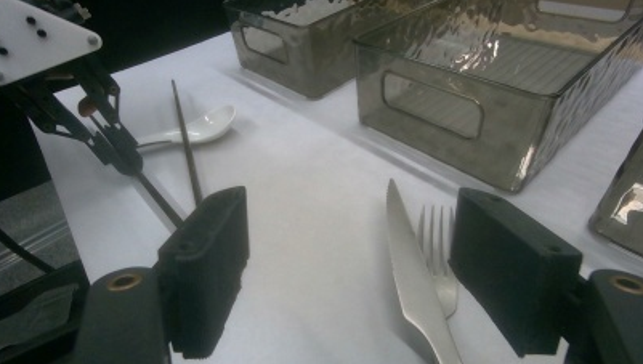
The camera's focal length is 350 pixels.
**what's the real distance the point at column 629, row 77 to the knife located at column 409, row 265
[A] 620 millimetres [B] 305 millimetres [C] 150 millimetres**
B

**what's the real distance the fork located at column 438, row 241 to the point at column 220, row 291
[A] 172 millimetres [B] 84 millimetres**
A

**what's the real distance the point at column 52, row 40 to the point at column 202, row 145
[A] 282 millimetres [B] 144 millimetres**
B

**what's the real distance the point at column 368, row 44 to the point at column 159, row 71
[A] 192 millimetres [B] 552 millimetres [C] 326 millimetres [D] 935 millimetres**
C

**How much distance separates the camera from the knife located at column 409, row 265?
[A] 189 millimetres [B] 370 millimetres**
A

